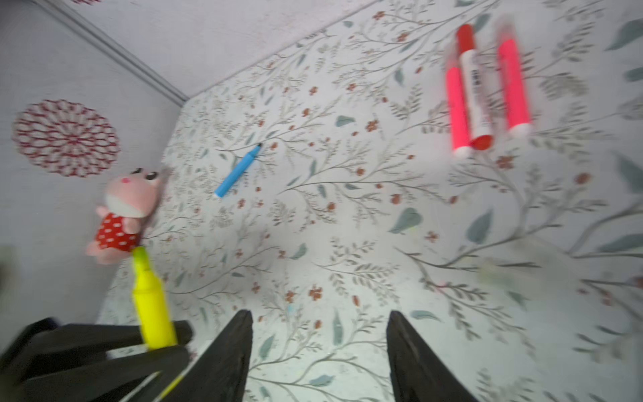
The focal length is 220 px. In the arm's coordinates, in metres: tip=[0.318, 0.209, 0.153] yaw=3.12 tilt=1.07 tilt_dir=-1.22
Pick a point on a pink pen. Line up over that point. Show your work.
Pink pen: pixel (460, 138)
Where the gripper would land: (403, 322)
Gap right in the image ≈ 0.083 m
Gap up in the image ≈ 0.141 m
Image right, in the arm's axes = (cos(yaw), sin(yaw)) = (cos(3.12), sin(3.12)) = (-1.000, 0.022)
Image up, in the arm's axes = (-sin(yaw), cos(yaw)) = (-0.022, -1.000)
Move = gap right × image right + gap up × image up = 0.083 × (-1.000, 0.022) + 0.141 × (-0.022, -1.000) = (-0.086, -0.139) m
New position = tip + move = (0.318, 0.209) + (-0.086, -0.139) = (0.232, 0.070) m
Length of the move = √((-0.086)² + (-0.139)²) = 0.163 m
Lined up to begin with (within 0.02 m)? 0.163 ≥ 0.02, so no
